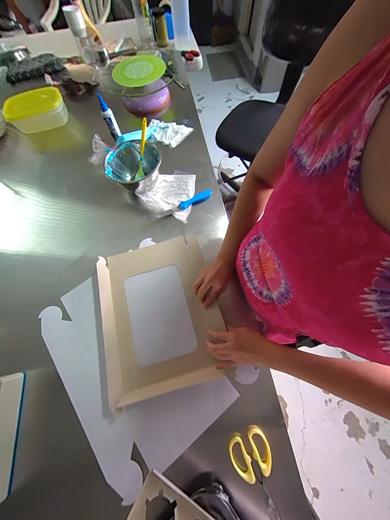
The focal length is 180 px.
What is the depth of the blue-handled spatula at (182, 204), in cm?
55.6
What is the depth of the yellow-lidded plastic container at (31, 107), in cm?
71.8
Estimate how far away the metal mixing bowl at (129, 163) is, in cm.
57.2
